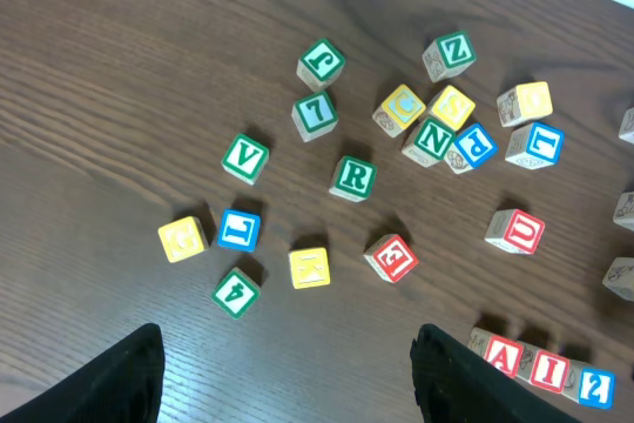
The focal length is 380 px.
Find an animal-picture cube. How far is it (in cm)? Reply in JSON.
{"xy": [323, 60], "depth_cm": 32.8}
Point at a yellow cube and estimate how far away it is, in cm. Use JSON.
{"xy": [310, 269], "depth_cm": 31.4}
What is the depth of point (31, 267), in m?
0.331
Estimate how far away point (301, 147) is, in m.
0.352
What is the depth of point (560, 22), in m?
0.375
